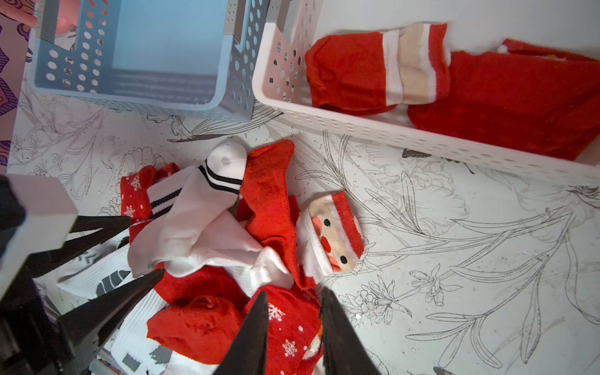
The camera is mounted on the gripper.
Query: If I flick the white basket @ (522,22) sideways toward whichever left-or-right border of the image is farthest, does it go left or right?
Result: Left
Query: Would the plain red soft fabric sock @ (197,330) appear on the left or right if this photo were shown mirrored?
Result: Right
